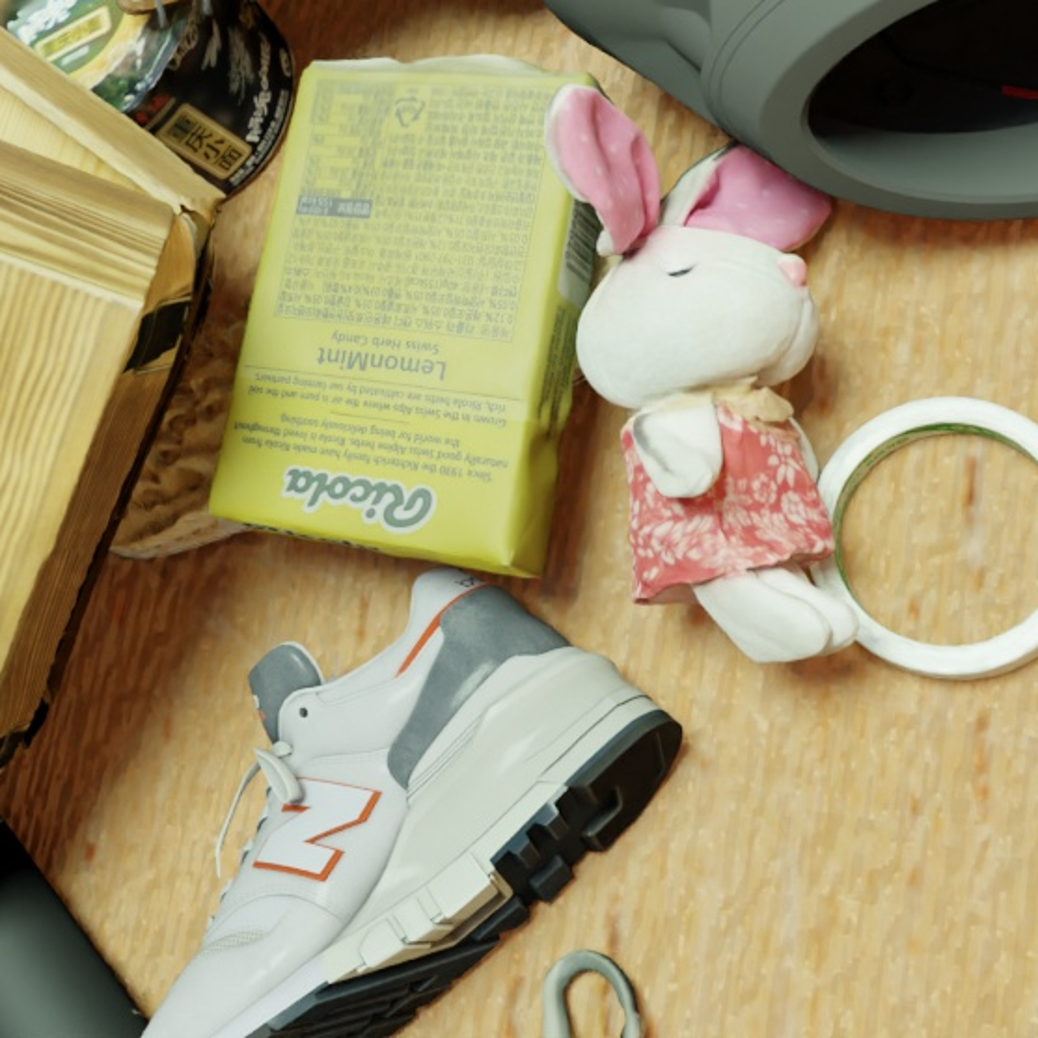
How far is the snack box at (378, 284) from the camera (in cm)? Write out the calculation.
Endpoints: (474, 56), (378, 552)
True size ~ 18.3 cm
Size in the image = sqrt((474 - 378)**2 + (552 - 56)**2) = 505 px
Focal length ~ 1710 px
Depth = focal length * true size / size in the image = 1710 * 18.3 / 505 = 62.0 cm
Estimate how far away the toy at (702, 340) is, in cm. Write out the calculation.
Endpoints: (568, 86), (844, 648)
True size ~ 21.1 cm
Size in the image = sqrt((844 - 568)**2 + (648 - 86)**2) = 626 px
Depth = focal length * true size / size in the image = 1710 * 21.1 / 626 = 57.6 cm
